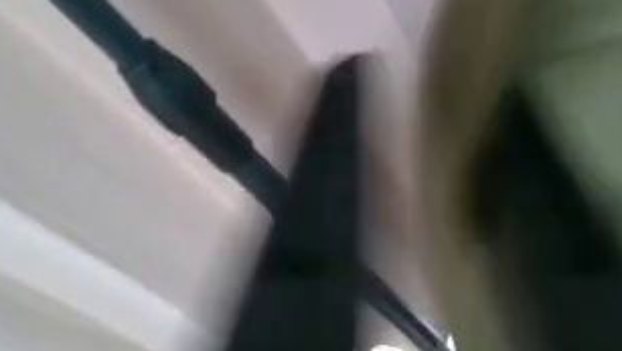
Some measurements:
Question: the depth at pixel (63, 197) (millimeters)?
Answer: 548 millimeters

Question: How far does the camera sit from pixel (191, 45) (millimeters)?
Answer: 502 millimeters

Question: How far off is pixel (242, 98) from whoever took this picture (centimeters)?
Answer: 55.6 centimeters

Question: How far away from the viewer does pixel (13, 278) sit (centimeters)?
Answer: 60.2 centimeters

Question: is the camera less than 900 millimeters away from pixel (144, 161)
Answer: yes

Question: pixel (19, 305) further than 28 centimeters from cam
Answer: yes

